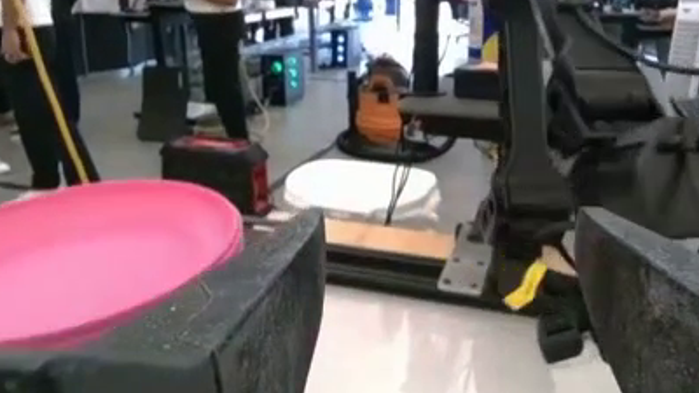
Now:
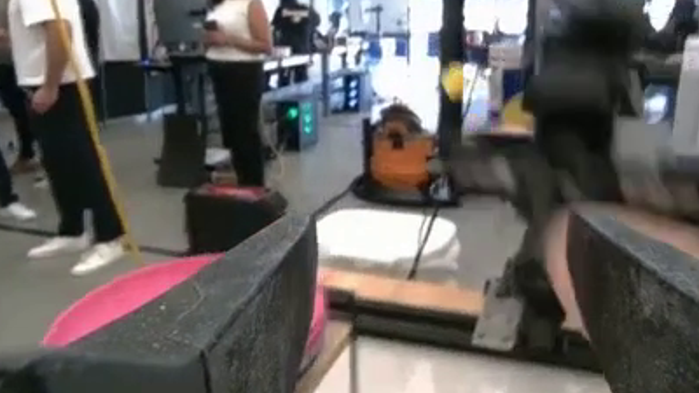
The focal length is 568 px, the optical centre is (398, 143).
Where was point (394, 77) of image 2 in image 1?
[383, 32]
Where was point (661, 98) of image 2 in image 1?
[654, 50]
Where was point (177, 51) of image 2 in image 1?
[156, 1]
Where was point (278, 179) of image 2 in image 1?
[262, 132]
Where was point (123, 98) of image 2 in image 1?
[104, 52]
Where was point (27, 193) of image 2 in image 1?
[1, 146]
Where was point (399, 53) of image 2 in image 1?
[389, 8]
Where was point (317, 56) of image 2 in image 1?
[303, 10]
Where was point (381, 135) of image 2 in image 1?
[366, 88]
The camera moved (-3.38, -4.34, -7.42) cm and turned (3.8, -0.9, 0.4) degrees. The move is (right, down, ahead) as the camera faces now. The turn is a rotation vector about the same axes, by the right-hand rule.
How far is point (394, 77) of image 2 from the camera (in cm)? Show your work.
Match in image 1: (383, 32)
Lens distortion: small
With the camera's turn undone = (383, 32) rotated by (-3.8, 0.9, -0.4) degrees = (391, 71)
Shift in y = 71 - 77 = -6 px, too small to triangulate
Depth by eye ≈ 494.3 cm
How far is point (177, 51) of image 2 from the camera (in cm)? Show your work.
Match in image 1: (156, 1)
Lens distortion: small
With the camera's turn undone = (156, 1) rotated by (-3.8, 0.9, -0.4) degrees = (169, 43)
Shift in x = 169 - 177 = -8 px, too small to triangulate
Depth by eye ≈ 394.3 cm
